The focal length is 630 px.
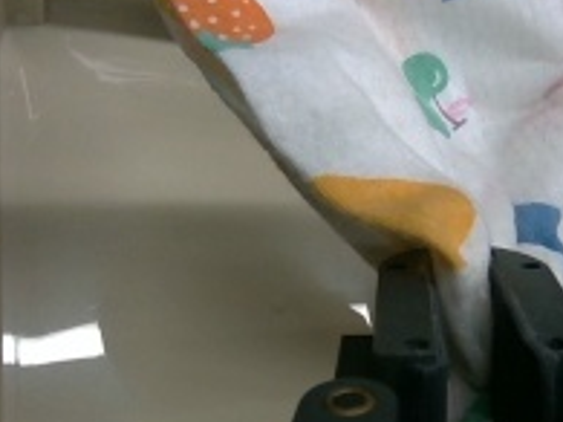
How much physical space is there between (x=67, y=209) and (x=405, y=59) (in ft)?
0.402

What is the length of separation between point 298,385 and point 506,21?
0.451 feet

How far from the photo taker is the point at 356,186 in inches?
4.02

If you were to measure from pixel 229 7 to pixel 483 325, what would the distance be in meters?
0.069

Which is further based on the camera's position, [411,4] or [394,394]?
[411,4]

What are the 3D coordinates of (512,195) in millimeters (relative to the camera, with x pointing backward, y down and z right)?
(-147, -4, 57)

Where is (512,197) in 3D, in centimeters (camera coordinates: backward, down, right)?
(-14.7, -0.3, 5.6)

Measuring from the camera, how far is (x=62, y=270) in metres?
0.209

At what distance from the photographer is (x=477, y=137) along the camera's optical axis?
0.511 ft

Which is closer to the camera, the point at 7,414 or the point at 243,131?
the point at 7,414

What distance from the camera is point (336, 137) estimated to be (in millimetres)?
105

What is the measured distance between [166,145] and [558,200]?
0.145m

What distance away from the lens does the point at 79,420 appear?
19.3 cm

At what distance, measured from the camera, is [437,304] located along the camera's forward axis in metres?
0.098

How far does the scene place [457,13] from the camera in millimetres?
155

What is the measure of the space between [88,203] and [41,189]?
0.046 feet

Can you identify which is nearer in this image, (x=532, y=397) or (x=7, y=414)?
(x=532, y=397)

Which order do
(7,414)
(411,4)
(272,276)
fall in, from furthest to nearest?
(272,276), (7,414), (411,4)

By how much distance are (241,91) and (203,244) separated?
0.131 meters

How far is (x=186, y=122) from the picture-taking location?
0.250 metres

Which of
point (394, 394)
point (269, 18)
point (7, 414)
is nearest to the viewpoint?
point (394, 394)

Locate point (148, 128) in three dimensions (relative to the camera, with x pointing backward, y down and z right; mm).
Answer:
(-242, -29, -46)

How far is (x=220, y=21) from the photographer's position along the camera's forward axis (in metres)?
0.110
